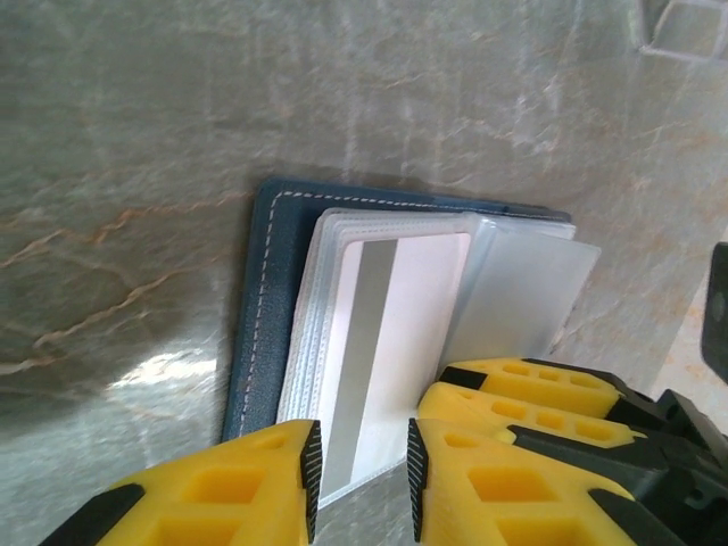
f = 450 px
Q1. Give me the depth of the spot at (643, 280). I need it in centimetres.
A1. 34.8 centimetres

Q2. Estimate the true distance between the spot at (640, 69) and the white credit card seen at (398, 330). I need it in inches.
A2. 7.3 inches

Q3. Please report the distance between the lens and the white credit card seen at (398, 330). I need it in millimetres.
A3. 139 millimetres

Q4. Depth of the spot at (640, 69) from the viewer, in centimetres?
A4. 21.4 centimetres

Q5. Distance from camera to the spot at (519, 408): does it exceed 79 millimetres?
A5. yes

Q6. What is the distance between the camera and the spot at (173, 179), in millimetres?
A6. 88 millimetres

